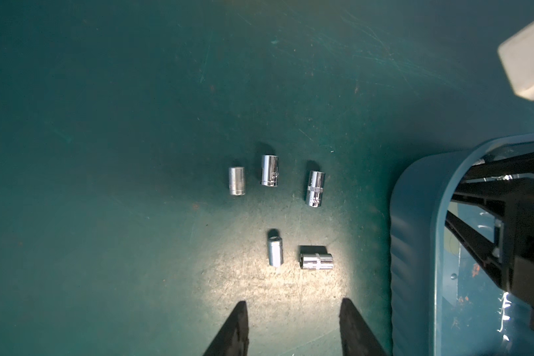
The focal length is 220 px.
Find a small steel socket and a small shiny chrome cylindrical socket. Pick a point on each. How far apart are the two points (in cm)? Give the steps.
Small steel socket: at (237, 172), depth ≈ 15.4 cm
Small shiny chrome cylindrical socket: at (316, 180), depth ≈ 16.5 cm
Difference across the image ≈ 5.6 cm
Depth difference = 16.5 - 15.4 = 1.1 cm
Distance = sqrt(difference across the image^2 + depth difference^2) = sqrt(5.6^2 + 1.1^2) = 5.7 cm
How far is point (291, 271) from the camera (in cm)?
17.9
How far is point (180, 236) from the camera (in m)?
0.159
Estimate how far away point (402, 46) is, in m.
0.178
